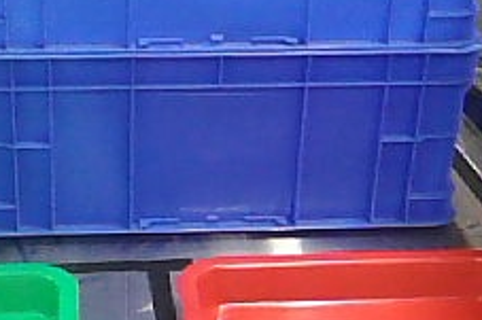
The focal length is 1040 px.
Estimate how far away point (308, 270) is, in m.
0.78
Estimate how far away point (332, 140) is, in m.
0.84
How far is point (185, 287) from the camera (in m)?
0.76
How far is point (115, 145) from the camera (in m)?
0.84
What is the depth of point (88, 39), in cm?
80.2
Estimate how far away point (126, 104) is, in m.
0.82
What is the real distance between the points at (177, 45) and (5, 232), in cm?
21.0
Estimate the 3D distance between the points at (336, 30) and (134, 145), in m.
0.18
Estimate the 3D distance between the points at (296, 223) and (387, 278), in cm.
11.3
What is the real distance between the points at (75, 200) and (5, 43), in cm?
14.5
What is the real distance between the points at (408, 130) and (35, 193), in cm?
30.7
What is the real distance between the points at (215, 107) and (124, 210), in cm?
11.6
